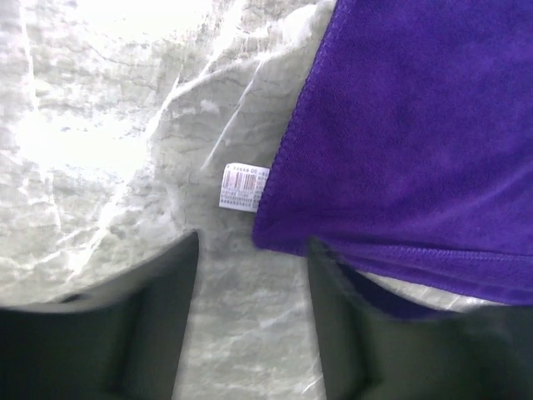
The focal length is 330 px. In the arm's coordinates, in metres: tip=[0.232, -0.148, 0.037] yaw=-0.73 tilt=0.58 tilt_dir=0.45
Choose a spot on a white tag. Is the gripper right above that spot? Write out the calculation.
White tag: at (243, 181)
Where the gripper would land: (241, 216)
Offset right in the picture ≈ 0.001 m
Offset up in the picture ≈ 0.020 m
Picture right, in the arm's axes = (cos(yaw), sin(yaw)) = (cos(-0.73), sin(-0.73)) = (0.745, -0.667)
Picture up, in the arm's axes = (-sin(yaw), cos(yaw)) = (0.667, 0.745)
Move = offset right · picture right + offset up · picture up = 0.001 · (0.745, -0.667) + 0.020 · (0.667, 0.745) = (0.014, 0.014) m
Target = tip + move = (0.232, -0.148) + (0.014, 0.014) = (0.246, -0.134) m
Length of the move = √(0.014² + 0.014²) = 0.01980 m
Lined up (within 0.02 m)? 0.01980 < 0.02, so yes
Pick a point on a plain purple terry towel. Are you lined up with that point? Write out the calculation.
Plain purple terry towel: at (402, 166)
Where the gripper would land: (241, 216)
Offset right in the picture ≈ 0.087 m
Offset up in the picture ≈ 0.026 m
Picture right, in the arm's axes = (cos(yaw), sin(yaw)) = (cos(-0.73), sin(-0.73)) = (0.745, -0.667)
Picture up, in the arm's axes = (-sin(yaw), cos(yaw)) = (0.667, 0.745)
Move = offset right · picture right + offset up · picture up = 0.087 · (0.745, -0.667) + 0.026 · (0.667, 0.745) = (0.082, -0.039) m
Target = tip + move = (0.232, -0.148) + (0.082, -0.039) = (0.314, -0.187) m
Length of the move = √(0.082² + (-0.039)²) = 0.091 m
Lined up (within 0.02 m)? 0.091 ≥ 0.02, so no
